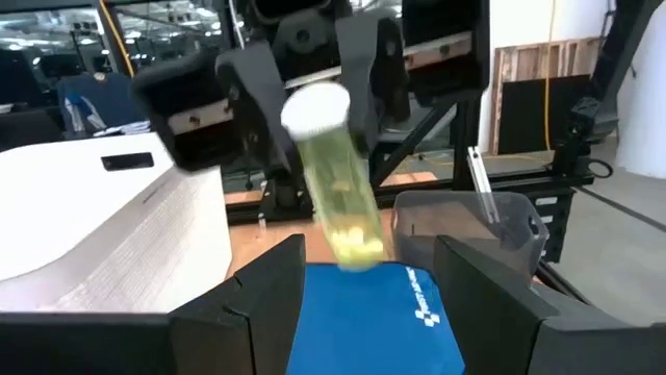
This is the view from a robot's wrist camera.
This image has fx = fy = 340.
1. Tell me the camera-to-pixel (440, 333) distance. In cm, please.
33.0
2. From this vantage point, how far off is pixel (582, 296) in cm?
42.9
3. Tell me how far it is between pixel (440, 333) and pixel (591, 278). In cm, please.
188.6
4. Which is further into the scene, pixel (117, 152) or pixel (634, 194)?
pixel (634, 194)
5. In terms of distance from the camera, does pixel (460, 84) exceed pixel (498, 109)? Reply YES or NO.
NO
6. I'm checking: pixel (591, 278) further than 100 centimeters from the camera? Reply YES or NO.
YES
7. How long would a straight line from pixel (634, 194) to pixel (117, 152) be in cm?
347.1
